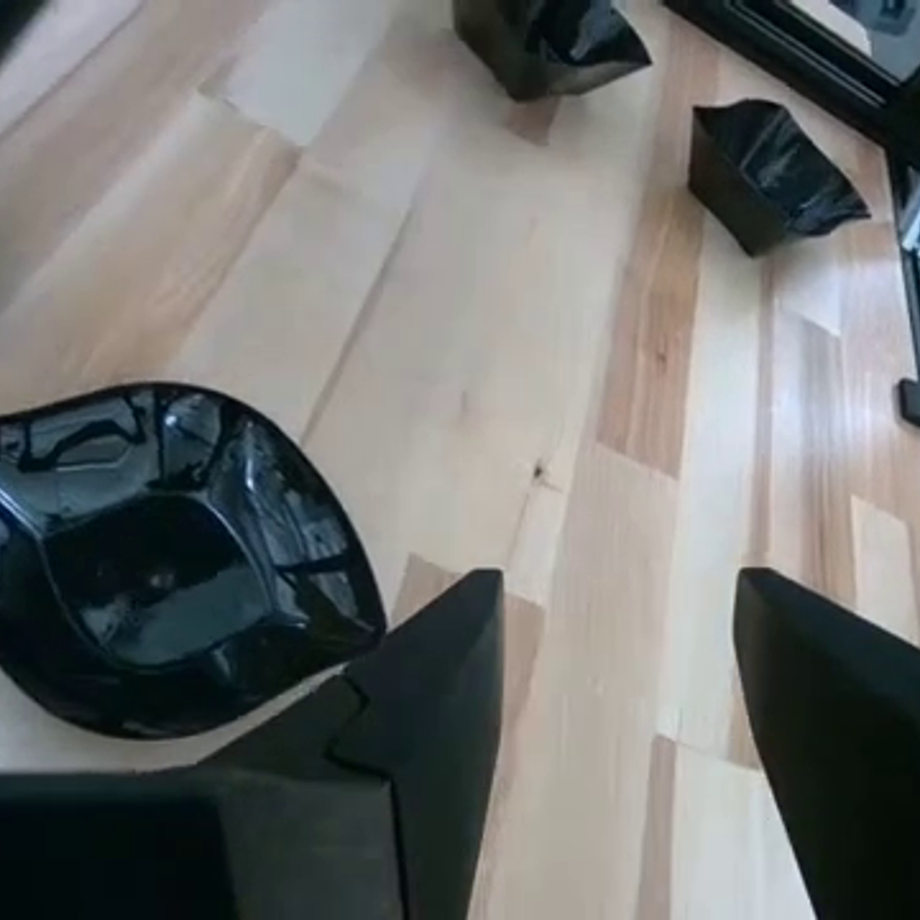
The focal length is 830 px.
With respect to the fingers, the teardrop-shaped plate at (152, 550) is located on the left.
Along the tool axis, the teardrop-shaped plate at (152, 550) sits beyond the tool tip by 7.8 cm.
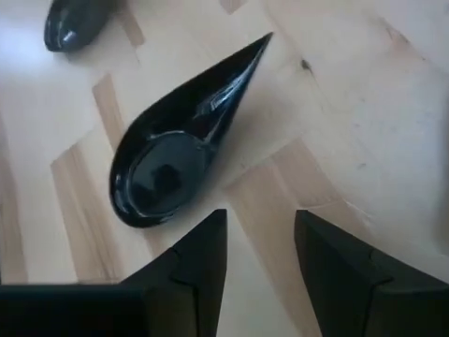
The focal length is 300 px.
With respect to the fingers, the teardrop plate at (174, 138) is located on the left.
